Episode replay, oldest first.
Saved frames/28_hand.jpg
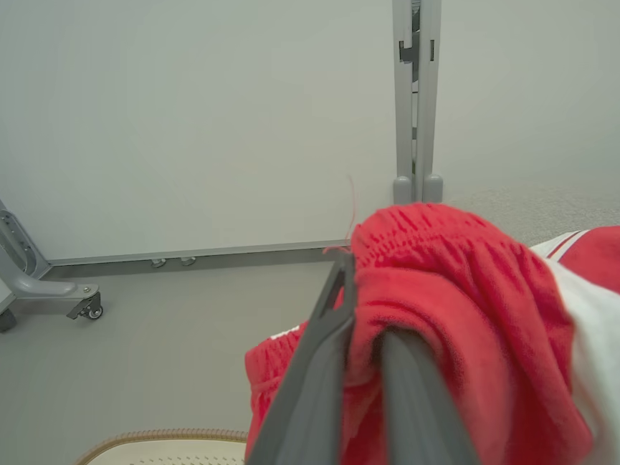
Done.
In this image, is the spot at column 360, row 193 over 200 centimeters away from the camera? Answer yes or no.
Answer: No
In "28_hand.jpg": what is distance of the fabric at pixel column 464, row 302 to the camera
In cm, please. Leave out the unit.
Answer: 8.2
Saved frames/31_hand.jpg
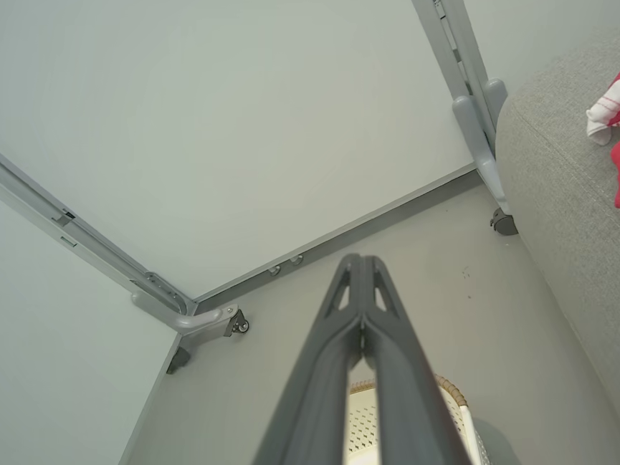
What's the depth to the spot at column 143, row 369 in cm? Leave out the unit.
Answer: 92.7
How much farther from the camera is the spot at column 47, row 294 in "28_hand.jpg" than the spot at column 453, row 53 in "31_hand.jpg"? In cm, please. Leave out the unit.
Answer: 22.0
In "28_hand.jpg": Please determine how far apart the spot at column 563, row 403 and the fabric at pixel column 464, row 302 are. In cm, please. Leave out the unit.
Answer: 3.4
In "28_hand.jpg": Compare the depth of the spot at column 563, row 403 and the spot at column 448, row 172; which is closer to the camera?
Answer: spot at column 563, row 403
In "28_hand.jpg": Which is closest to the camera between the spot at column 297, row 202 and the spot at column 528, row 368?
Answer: spot at column 528, row 368
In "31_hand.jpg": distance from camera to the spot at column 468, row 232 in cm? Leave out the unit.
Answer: 74.3
